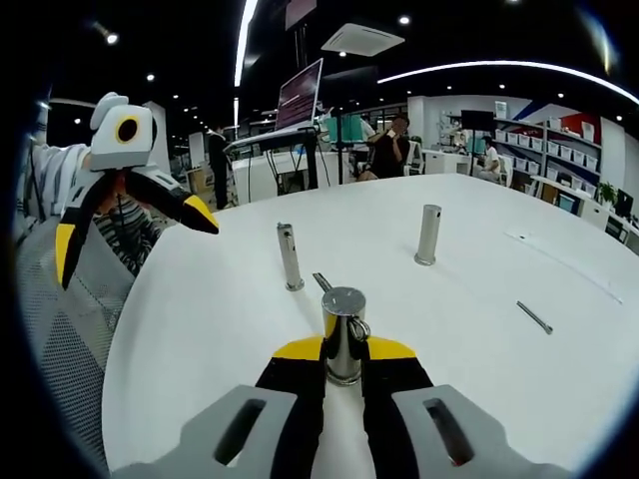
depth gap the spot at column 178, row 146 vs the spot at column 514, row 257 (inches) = 142.3
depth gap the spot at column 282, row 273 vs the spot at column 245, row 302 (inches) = 1.6
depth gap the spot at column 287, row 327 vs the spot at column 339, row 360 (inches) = 2.1
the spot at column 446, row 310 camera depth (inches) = 6.1
